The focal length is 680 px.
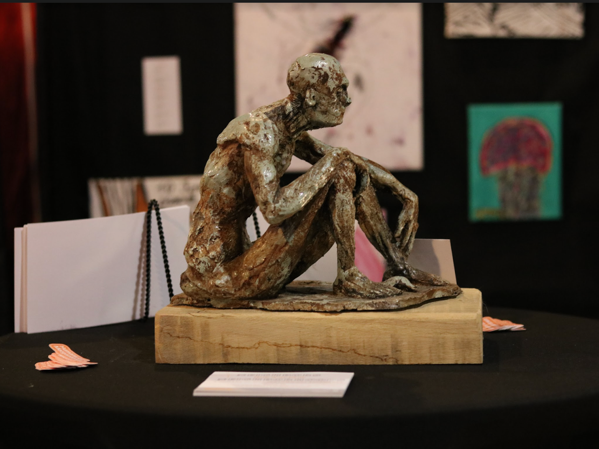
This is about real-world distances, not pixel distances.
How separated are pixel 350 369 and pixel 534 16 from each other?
2.87m

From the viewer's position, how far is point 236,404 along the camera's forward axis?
66.5 inches

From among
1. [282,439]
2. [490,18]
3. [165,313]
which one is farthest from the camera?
[490,18]

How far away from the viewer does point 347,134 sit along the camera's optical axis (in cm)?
412

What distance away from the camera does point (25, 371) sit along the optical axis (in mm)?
2065

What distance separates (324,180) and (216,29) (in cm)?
216

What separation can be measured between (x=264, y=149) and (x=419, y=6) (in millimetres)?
2237

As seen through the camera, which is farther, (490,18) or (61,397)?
(490,18)

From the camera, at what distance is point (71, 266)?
266 cm

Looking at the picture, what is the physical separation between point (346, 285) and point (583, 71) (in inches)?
102

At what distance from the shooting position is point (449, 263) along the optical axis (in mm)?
2622

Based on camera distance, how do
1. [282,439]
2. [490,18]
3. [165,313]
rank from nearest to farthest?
[282,439]
[165,313]
[490,18]

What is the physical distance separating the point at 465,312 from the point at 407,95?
2.19 metres

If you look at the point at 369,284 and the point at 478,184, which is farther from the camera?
the point at 478,184

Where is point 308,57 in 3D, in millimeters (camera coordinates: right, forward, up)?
(32, 2297, 570)

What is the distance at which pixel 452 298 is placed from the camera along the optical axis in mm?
2351

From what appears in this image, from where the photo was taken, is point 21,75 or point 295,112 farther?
point 21,75

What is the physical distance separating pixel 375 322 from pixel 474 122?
2.35 metres

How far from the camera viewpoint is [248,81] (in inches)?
160

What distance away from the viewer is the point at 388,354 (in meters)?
2.10

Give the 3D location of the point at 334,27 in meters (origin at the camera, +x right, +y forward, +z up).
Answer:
(0.21, 4.06, 1.18)

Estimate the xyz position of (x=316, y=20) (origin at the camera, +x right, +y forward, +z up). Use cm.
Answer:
(10, 405, 123)

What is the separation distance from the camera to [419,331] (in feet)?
6.85
